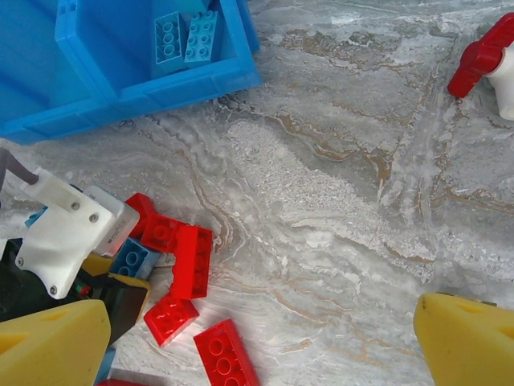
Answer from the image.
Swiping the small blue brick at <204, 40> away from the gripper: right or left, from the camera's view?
left
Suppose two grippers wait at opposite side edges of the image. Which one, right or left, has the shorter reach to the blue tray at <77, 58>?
left
